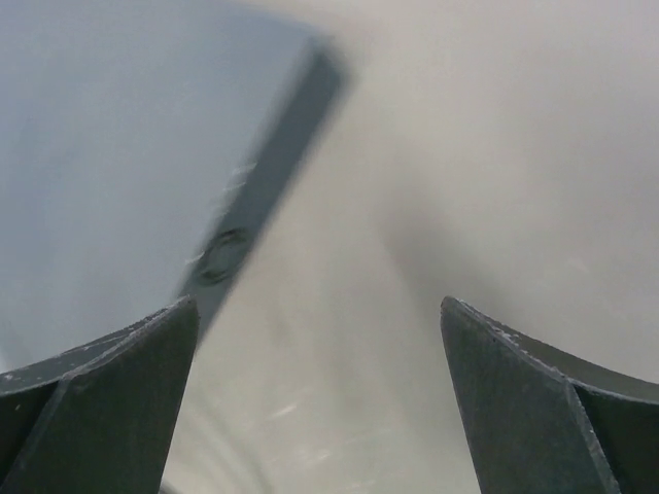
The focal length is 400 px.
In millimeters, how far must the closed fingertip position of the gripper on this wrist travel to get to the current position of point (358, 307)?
72

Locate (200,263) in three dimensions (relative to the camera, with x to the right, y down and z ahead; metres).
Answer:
(-0.069, 0.007, 0.216)

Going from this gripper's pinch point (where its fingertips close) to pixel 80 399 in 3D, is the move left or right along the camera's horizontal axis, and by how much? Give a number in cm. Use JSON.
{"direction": "left", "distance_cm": 4.5}

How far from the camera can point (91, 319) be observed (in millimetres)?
243

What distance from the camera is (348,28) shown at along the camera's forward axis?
0.818 feet

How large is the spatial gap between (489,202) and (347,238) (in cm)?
7.7

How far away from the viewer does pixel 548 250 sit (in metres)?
0.184

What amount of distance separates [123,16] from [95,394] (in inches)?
11.46

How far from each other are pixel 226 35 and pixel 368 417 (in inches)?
8.96

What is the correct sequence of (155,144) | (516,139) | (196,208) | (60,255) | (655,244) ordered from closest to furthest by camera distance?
(655,244) < (516,139) < (196,208) < (155,144) < (60,255)

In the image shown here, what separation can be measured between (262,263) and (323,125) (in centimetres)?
9.3

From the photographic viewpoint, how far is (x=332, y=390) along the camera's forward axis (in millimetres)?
217

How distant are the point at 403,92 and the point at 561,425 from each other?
0.195m

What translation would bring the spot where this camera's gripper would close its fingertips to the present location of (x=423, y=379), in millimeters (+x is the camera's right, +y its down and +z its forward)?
(50, 43, 49)

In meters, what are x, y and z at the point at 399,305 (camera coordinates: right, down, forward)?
(0.036, 0.028, 0.209)

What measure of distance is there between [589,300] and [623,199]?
47 mm

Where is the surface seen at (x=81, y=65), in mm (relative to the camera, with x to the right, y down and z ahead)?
(-180, -135, 290)

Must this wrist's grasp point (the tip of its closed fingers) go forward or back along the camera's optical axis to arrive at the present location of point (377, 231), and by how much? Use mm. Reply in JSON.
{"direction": "forward", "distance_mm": 71}

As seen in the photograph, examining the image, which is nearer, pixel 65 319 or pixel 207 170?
pixel 207 170

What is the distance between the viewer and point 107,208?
0.826 ft

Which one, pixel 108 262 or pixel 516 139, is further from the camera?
pixel 108 262

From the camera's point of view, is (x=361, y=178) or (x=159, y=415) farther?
(x=361, y=178)

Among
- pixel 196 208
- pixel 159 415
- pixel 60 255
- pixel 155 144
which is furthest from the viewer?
pixel 60 255

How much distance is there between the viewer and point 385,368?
8.14 inches

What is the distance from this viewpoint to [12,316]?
27.6 centimetres

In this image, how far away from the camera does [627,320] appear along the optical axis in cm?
16.7

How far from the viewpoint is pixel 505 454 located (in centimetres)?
9.8
